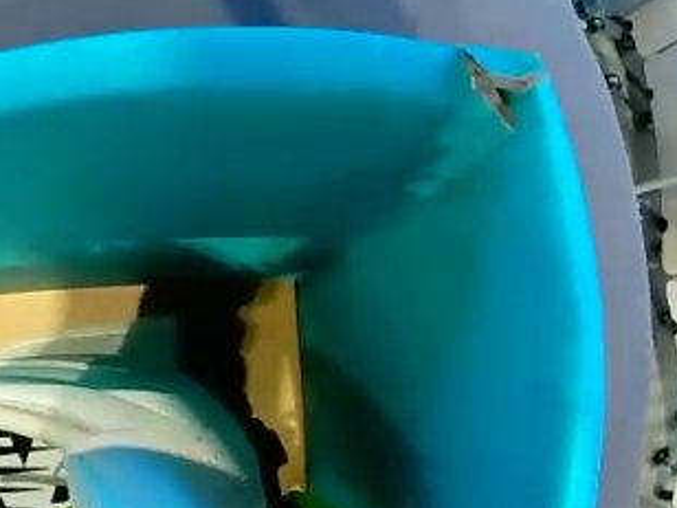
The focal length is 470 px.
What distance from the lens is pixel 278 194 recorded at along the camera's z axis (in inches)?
3.16

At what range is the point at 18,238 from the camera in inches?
3.15

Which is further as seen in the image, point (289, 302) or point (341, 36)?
point (289, 302)

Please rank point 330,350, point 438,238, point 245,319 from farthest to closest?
point 245,319 > point 330,350 > point 438,238

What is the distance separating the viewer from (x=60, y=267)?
0.368 ft

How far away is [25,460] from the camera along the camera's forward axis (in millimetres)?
102

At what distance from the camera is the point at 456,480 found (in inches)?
2.90

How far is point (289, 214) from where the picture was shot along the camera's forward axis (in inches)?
3.63

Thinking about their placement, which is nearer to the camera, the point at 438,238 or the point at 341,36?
the point at 341,36

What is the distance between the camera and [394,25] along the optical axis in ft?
0.732

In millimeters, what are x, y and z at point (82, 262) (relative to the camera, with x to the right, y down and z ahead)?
(-68, 1, 111)

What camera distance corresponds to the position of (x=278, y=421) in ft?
0.554

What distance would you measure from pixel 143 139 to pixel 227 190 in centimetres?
2.4

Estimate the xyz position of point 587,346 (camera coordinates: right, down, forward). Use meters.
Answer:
(0.031, 0.009, 0.049)

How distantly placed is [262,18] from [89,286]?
0.483ft

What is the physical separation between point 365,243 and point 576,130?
0.708 feet

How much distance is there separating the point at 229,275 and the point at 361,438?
0.245 feet

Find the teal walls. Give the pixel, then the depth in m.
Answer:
(429, 352), 0.084 m
